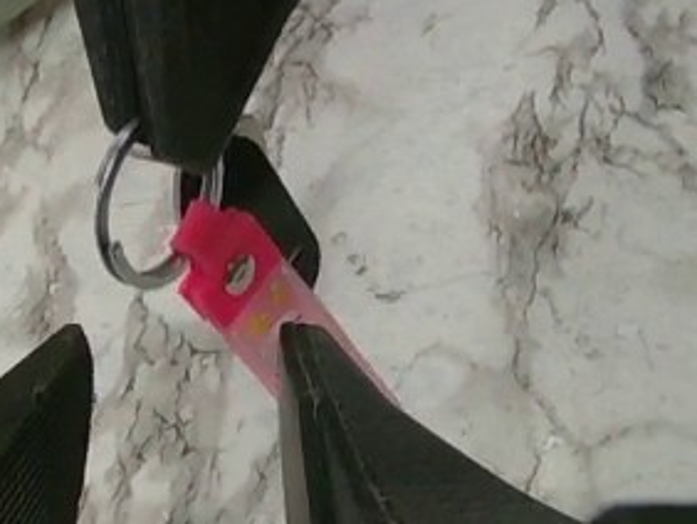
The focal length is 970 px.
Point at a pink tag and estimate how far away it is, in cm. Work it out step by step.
Location: (240, 287)
Edges: (230, 347), (307, 285)
Size in the image = √((307 - 230)² + (347 - 285)²) = 99 px
True size ≈ 1.9 cm
Distance = focal length · true size / size in the image = 970 · 1.9 / 99 = 18.6 cm
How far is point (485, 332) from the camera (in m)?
0.341
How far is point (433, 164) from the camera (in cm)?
39.6
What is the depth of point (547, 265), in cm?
34.9
